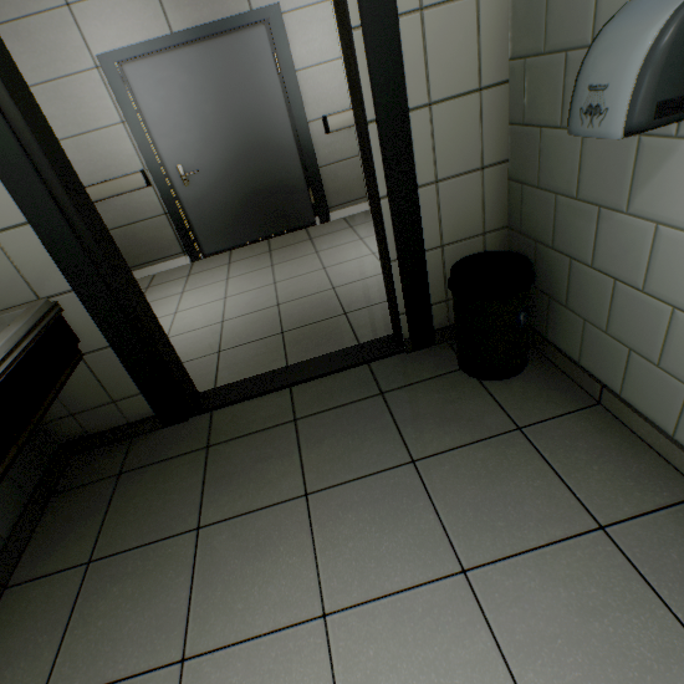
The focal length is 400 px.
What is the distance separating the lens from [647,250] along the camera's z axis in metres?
1.38

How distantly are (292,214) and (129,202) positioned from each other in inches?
74.6

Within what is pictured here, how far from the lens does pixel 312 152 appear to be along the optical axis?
4697mm

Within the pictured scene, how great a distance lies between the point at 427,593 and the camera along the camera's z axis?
4.36ft

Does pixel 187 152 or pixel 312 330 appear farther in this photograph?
pixel 187 152

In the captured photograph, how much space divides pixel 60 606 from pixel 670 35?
269 cm

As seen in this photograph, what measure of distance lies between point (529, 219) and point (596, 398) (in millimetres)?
898

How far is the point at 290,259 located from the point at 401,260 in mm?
2396

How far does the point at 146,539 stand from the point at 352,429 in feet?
3.50

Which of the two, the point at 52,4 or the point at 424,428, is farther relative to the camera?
the point at 52,4

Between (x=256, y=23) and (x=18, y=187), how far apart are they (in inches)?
139

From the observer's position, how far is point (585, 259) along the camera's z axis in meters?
1.68

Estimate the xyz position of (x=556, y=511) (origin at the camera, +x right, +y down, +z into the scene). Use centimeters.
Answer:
(78, 62, 147)

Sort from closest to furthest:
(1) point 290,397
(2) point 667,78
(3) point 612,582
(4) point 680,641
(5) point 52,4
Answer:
(2) point 667,78
(4) point 680,641
(3) point 612,582
(1) point 290,397
(5) point 52,4

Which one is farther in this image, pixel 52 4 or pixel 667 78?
pixel 52 4

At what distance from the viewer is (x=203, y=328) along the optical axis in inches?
133

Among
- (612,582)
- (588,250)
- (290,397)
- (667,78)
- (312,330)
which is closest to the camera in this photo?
(667,78)

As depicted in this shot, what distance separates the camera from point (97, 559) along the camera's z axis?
1.71 m

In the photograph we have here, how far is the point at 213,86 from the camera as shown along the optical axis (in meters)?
4.20

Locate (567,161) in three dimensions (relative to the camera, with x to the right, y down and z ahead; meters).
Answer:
(0.89, -0.71, 1.62)

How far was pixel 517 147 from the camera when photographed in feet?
6.22

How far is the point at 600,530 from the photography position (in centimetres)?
138

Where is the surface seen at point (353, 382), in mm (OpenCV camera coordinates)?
(65, 241, 2340)
